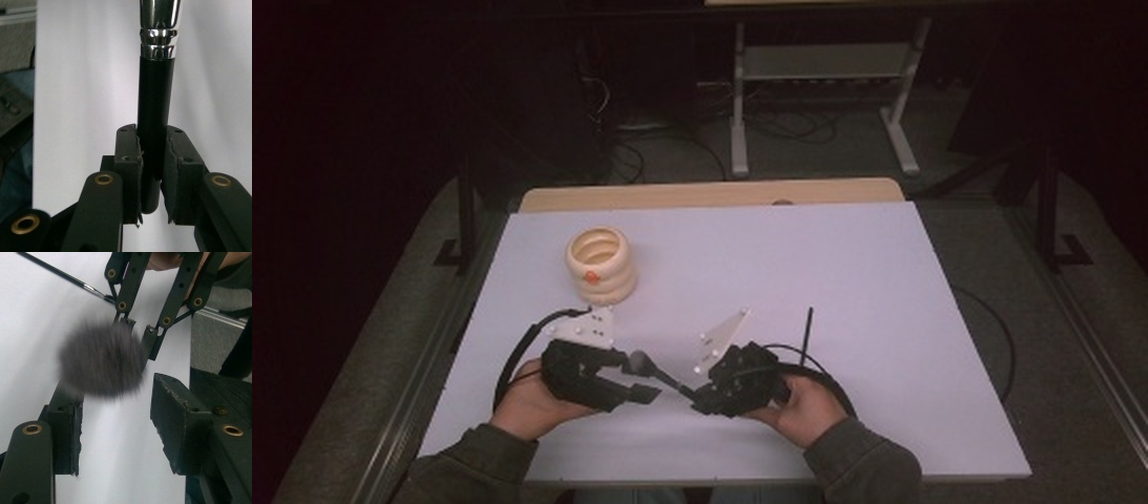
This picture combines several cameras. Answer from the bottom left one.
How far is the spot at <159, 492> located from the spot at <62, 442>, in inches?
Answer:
It comes to 5.7 inches.
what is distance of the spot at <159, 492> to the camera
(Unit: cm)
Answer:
Roughly 18.8 centimeters from the viewpoint.
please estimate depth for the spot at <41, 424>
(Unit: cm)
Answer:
About 7.0 centimeters from the camera.
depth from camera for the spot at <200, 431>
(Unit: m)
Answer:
Approximately 0.076 meters.
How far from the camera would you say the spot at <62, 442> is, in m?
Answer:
About 0.072 meters from the camera.
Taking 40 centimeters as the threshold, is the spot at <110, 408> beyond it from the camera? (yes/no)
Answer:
No.
